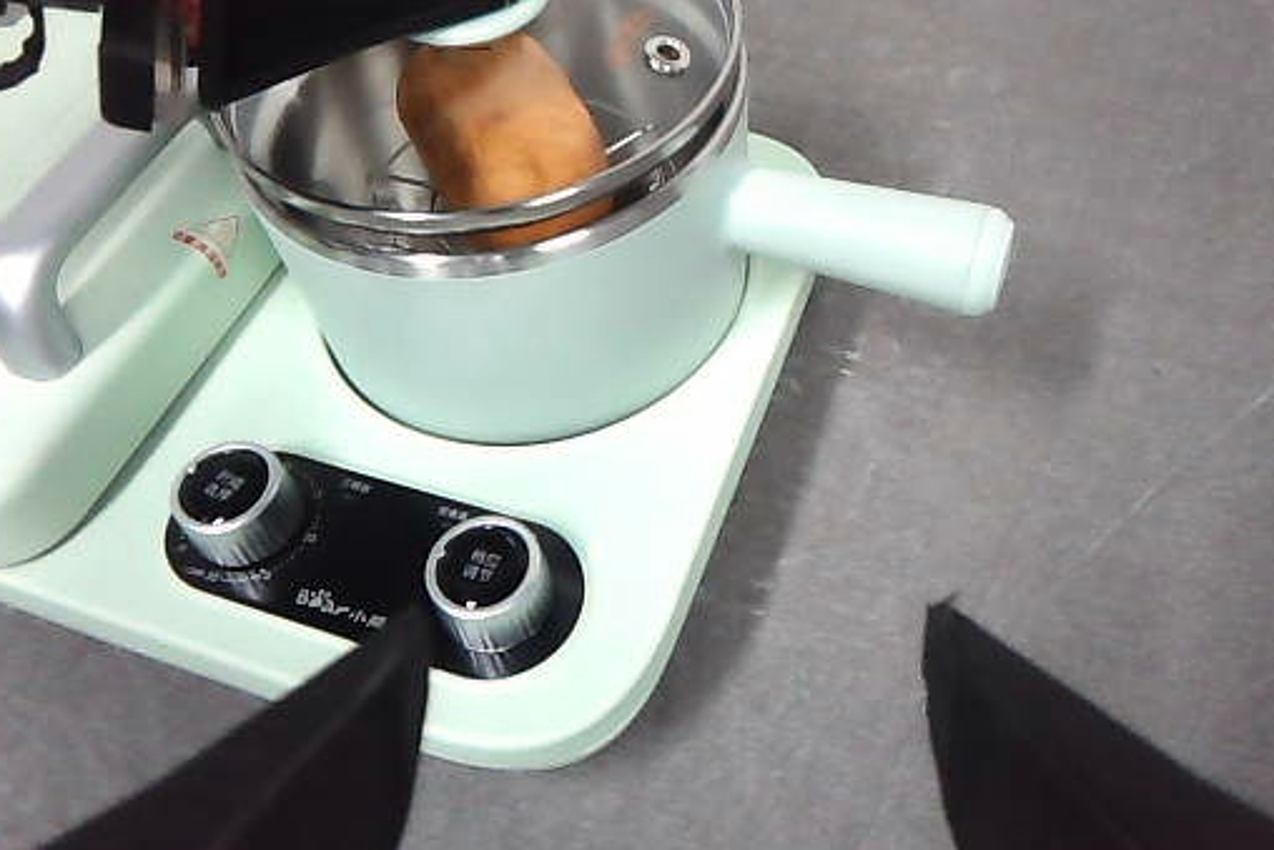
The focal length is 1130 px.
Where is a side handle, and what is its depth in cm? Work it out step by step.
Pixel: (876, 239)
Opposite edges: (726, 198), (1006, 268)
Size in the image = sqrt((1006 - 726)^2 + (268 - 198)^2) = 289 px
Actual size ≈ 8.3 cm
Distance = focal length * actual size / size in the image = 1130 * 8.3 / 289 = 32.5 cm
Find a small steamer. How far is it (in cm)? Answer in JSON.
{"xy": [527, 314], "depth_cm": 31.6}
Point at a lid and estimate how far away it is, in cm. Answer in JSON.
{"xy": [603, 3], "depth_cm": 36.7}
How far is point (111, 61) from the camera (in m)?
0.268
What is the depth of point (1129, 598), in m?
0.375
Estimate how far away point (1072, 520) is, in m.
0.395
